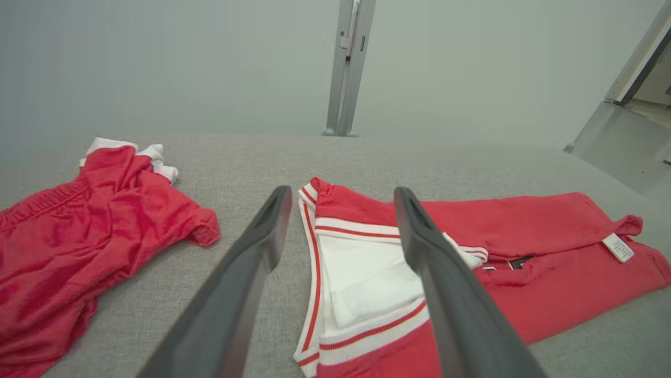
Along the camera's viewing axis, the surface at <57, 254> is 18.3 cm out.
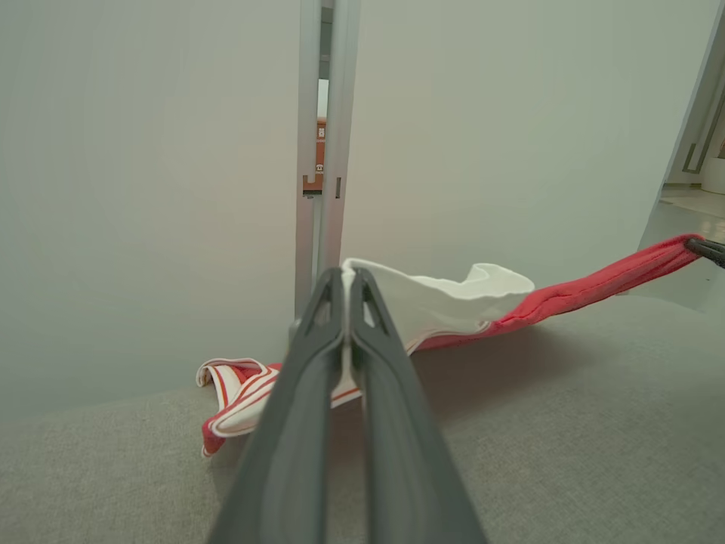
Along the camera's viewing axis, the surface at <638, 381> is 39.0 cm out.
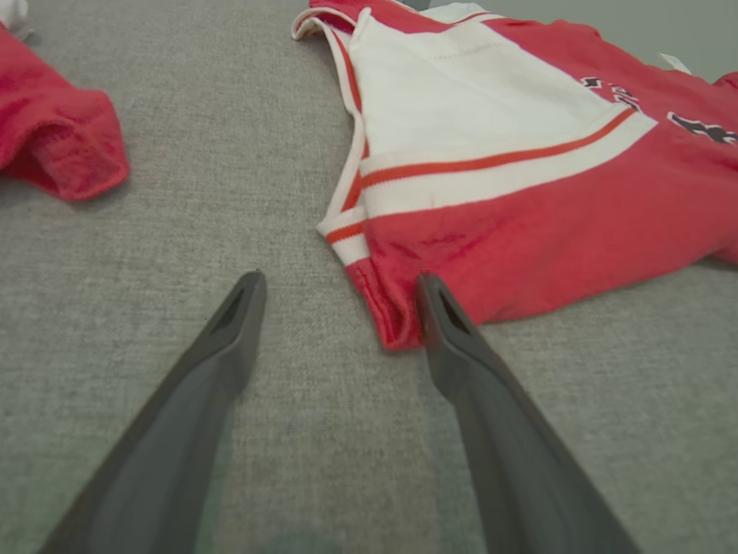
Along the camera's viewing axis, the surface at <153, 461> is 5.6 cm out.
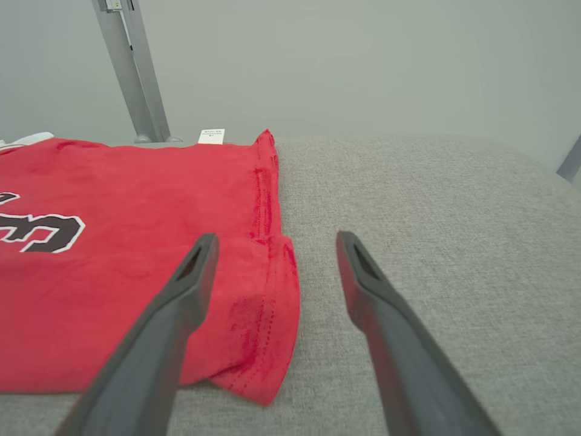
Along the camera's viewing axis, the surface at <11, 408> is 11.7 cm out.
